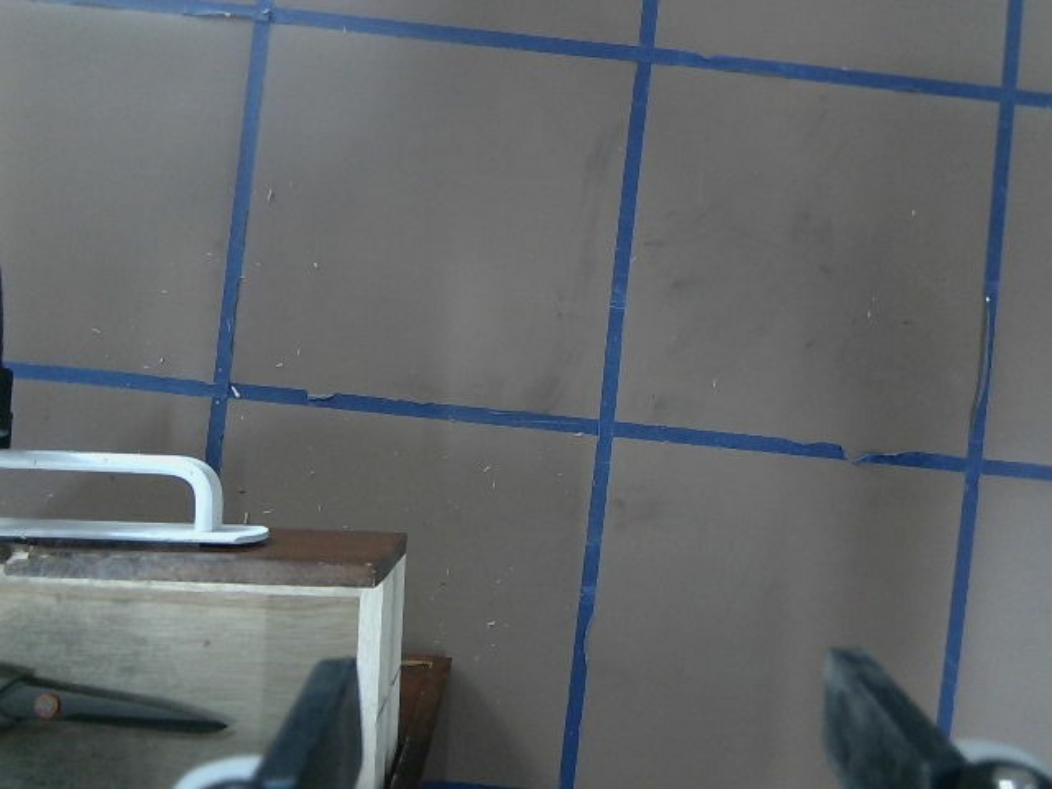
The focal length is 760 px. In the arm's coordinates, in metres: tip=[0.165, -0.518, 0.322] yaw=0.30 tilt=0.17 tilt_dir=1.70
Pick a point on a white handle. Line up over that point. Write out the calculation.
White handle: at (194, 472)
Where the gripper would land: (540, 519)
Gap right in the image ≈ -0.164 m
Gap up in the image ≈ 0.037 m
Image right, in the arm's axes = (cos(yaw), sin(yaw)) = (cos(0.30), sin(0.30)) = (0.955, 0.296)
Image up, in the arm's axes = (-sin(yaw), cos(yaw)) = (-0.296, 0.955)
Move = gap right × image right + gap up × image up = -0.164 × (0.955, 0.296) + 0.037 × (-0.296, 0.955) = (-0.168, -0.013) m
Goal = tip + move = (0.165, -0.518) + (-0.168, -0.013) = (-0.003, -0.531) m
Length of the move = √((-0.168)² + (-0.013)²) = 0.169 m
Already lined up (within 0.02 m)? 0.169 ≥ 0.02, so no
